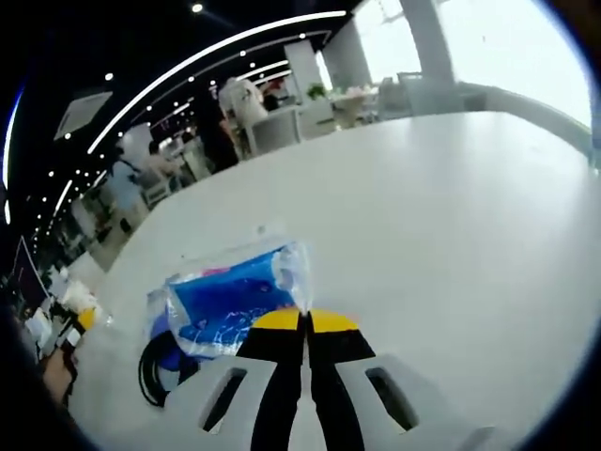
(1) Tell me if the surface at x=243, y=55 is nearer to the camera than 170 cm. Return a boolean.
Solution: False
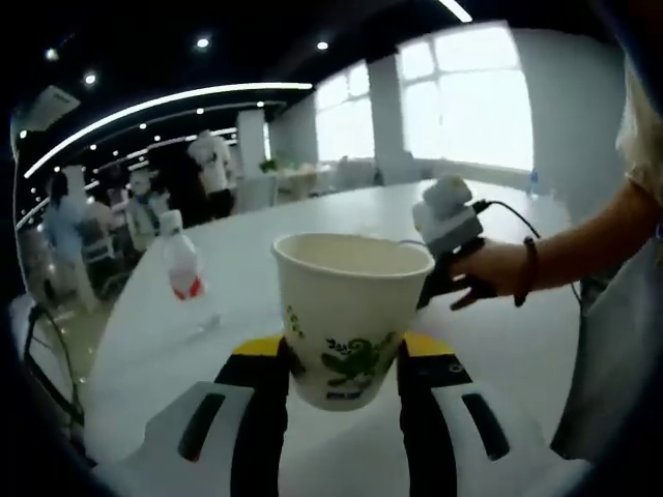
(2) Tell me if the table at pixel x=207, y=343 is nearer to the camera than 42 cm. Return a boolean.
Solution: True
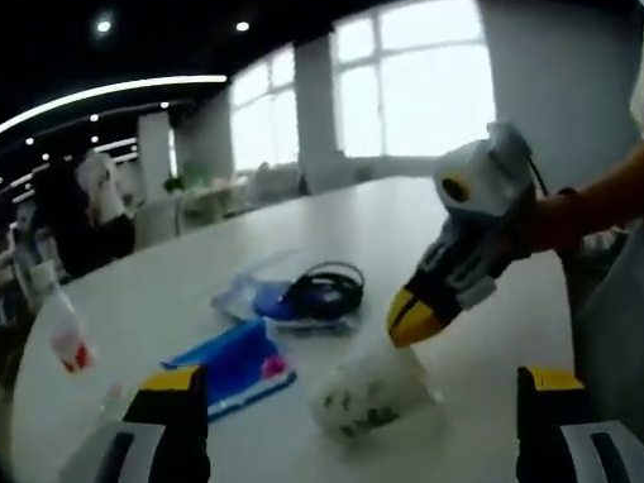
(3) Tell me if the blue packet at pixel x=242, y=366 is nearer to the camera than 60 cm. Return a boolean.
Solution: True
